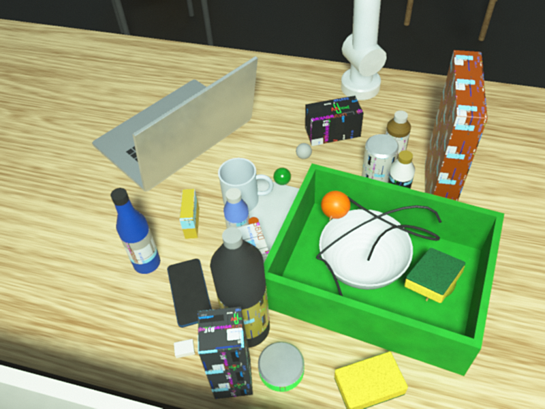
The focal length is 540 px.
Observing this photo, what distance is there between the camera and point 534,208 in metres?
1.217

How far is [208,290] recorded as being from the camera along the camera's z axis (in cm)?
112.0

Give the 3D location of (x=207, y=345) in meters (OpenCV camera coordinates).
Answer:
(-0.099, 0.215, 0.824)

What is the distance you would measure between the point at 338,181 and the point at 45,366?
0.688m

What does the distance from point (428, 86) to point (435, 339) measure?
80.5 centimetres

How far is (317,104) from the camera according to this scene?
1340mm

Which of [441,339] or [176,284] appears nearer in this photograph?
[441,339]

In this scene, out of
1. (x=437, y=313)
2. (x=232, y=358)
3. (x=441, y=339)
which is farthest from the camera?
(x=437, y=313)

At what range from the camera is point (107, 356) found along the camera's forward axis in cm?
103.9

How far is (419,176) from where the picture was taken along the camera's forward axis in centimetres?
128.8

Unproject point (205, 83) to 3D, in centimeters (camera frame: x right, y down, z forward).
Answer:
(-19.1, -34.3, 153.9)

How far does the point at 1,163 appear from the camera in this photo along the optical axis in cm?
137.3

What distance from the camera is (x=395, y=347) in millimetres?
1005

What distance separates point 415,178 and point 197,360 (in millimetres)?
655

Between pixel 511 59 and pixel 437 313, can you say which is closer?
pixel 437 313

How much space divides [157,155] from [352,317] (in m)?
0.562

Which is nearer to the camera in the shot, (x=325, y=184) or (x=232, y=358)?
(x=232, y=358)

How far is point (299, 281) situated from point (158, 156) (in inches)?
16.66

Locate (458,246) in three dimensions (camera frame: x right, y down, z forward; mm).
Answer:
(398, 90, 1158)

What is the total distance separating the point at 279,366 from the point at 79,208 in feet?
2.035

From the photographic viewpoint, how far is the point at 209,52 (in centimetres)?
162.8

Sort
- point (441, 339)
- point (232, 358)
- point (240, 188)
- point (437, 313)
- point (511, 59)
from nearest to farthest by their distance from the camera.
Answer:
1. point (232, 358)
2. point (441, 339)
3. point (437, 313)
4. point (240, 188)
5. point (511, 59)

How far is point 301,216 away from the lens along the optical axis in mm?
1151
